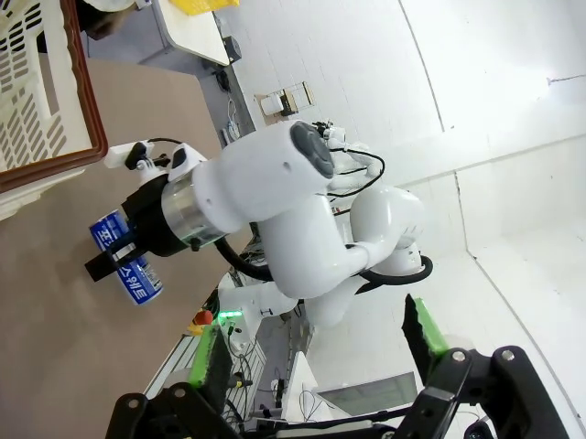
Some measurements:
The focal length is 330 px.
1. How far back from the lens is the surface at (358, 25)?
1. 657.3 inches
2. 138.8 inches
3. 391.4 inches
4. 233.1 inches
2. 138.8 inches
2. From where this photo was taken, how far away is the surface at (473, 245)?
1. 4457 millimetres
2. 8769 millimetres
1. 4457 millimetres
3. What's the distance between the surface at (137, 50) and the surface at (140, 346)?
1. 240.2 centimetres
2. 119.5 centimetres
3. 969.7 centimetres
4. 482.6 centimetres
1. 240.2 centimetres
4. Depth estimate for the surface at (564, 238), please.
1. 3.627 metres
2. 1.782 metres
1. 3.627 metres
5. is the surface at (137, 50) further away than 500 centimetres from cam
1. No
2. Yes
1. No
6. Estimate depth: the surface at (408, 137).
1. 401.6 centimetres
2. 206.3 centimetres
1. 401.6 centimetres
